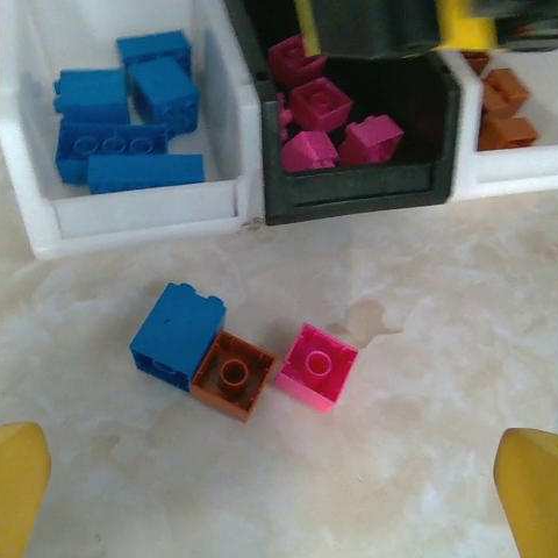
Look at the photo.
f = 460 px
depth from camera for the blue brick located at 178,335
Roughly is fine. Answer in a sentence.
I'd estimate 21 centimeters.
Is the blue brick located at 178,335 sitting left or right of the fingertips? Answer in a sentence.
It's left for the blue brick located at 178,335.
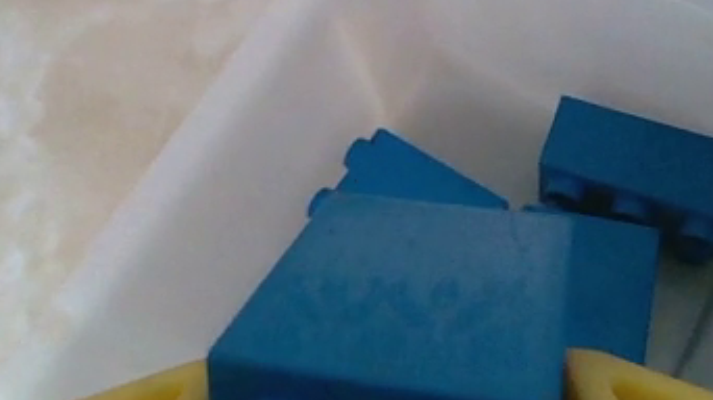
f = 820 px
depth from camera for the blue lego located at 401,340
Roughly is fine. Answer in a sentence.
I'd estimate 8 centimeters.
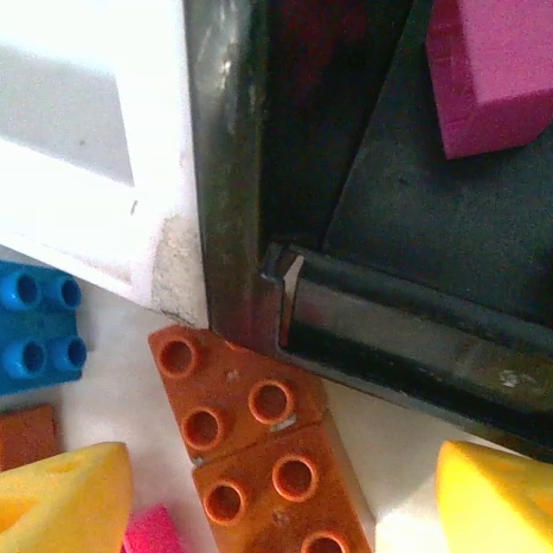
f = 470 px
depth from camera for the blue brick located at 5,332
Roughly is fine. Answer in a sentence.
I'd estimate 11 centimeters.
